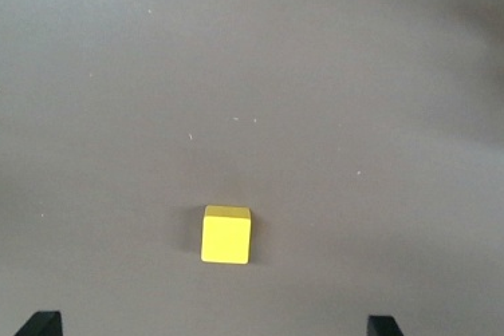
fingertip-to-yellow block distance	39 centimeters
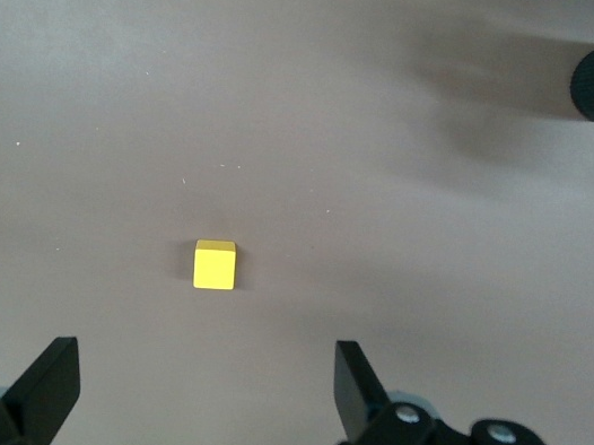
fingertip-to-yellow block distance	38 centimeters
